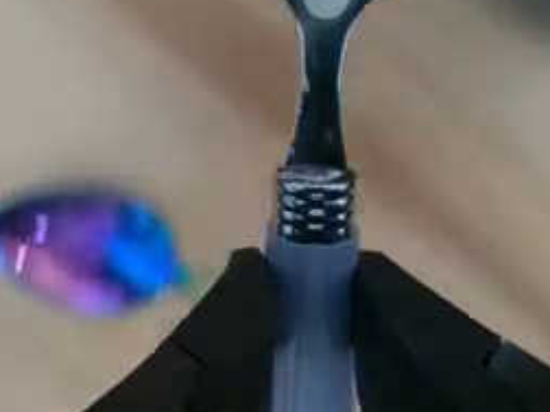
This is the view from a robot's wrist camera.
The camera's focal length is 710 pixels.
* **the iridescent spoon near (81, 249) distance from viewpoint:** 23.5 cm
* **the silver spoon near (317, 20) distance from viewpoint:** 9.2 cm
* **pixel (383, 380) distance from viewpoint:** 8.9 cm
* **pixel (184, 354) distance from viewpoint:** 7.3 cm
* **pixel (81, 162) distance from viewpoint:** 25.0 cm
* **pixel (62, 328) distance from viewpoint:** 26.1 cm
